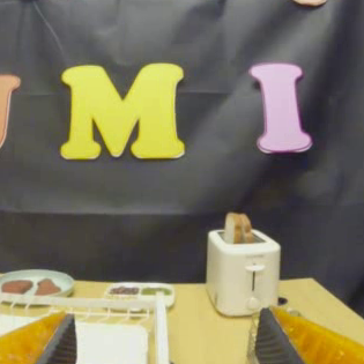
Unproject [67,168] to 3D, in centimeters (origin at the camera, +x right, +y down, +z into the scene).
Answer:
(-31.3, -4.2, 98.8)

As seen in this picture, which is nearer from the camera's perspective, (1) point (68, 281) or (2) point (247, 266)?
(2) point (247, 266)

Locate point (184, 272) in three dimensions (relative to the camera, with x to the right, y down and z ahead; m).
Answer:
(0.007, 0.279, 0.981)

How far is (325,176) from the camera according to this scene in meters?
1.02

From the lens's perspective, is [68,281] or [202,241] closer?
[68,281]

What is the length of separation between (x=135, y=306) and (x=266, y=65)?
828 mm

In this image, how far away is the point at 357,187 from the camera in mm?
1010

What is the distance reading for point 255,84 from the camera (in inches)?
40.48

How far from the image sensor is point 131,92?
3.318ft

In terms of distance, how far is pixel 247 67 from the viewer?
40.69 inches

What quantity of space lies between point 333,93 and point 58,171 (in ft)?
2.77

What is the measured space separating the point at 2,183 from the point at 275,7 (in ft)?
3.38

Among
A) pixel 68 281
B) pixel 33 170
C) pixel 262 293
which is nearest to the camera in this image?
pixel 262 293

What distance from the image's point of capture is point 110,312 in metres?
0.66

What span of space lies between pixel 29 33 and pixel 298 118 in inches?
33.83

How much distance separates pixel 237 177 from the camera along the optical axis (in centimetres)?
100.3

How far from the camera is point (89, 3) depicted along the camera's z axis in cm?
100.2
